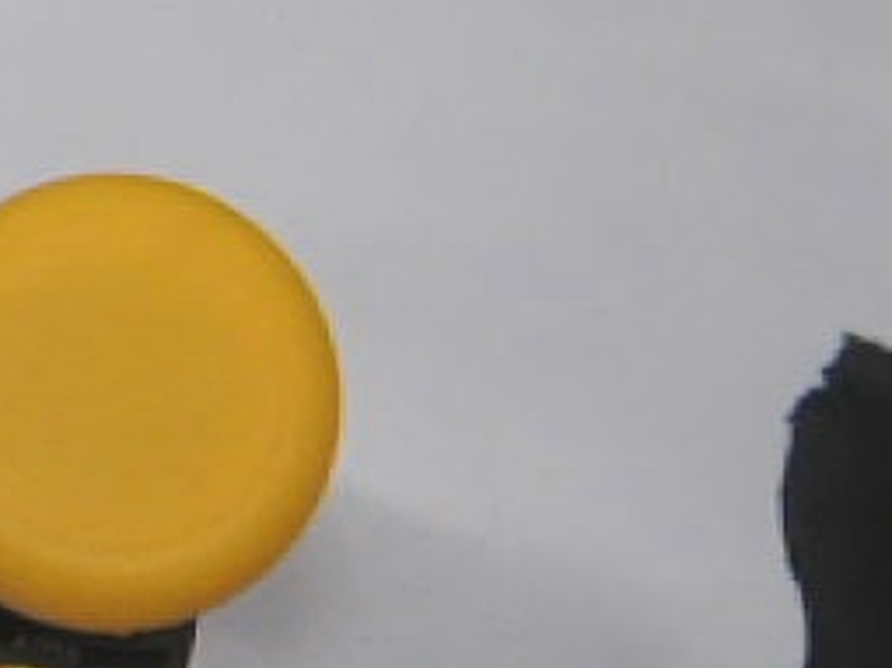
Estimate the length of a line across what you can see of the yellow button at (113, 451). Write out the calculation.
Real span ~ 3.8 cm
Opposite edges: (113, 176), (113, 631)
Span in the image = 631 - 176 = 455 px
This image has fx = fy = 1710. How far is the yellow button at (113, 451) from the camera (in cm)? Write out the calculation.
Depth = focal length * real span / span in the image = 1710 * 3.8 / 455 = 14.3 cm
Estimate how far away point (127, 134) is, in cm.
23.5
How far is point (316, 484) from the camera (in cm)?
14.2
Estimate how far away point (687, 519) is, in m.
0.22
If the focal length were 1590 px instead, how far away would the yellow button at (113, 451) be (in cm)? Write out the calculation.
Depth = focal length * real span / span in the image = 1590 * 3.8 / 455 = 13.3 cm
